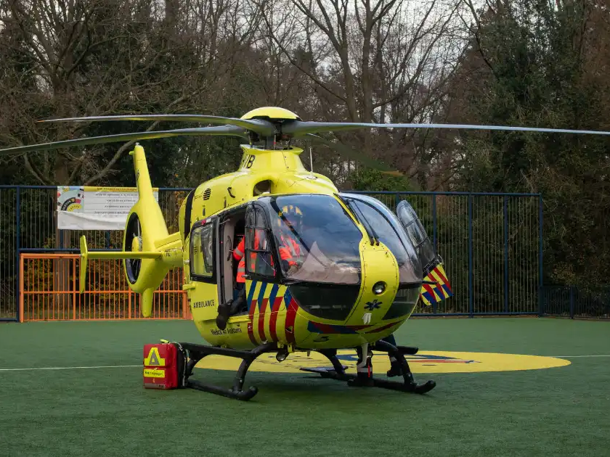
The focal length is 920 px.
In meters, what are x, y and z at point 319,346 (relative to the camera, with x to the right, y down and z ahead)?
(0.15, 1.24, 9.66)

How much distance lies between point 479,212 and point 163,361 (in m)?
19.5

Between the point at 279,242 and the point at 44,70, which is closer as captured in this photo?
the point at 279,242

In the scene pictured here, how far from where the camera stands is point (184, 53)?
103 ft

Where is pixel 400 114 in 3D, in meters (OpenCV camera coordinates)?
(4.40, -5.23, 42.53)

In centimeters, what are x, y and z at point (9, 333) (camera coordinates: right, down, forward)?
(-642, 228, 1988)

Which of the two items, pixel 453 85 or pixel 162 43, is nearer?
pixel 162 43

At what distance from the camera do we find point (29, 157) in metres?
29.4

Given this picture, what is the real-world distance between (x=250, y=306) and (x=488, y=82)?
2808 centimetres

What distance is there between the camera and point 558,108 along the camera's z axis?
108 feet

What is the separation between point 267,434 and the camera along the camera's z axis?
7488 millimetres

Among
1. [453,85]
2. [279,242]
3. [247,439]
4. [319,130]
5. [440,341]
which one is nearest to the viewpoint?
[247,439]

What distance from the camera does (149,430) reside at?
7.64m

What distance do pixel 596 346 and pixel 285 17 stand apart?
26.6 meters

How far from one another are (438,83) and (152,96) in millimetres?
16728

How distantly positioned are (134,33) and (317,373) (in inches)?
804

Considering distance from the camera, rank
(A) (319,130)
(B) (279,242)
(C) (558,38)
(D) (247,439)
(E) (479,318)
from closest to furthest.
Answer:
(D) (247,439)
(B) (279,242)
(A) (319,130)
(E) (479,318)
(C) (558,38)

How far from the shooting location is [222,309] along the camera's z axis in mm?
10312

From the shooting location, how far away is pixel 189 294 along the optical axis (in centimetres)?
1153

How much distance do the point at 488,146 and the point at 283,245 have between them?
25441 mm

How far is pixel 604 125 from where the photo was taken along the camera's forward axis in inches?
1203

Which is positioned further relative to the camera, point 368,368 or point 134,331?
point 134,331

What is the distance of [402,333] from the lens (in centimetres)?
2030
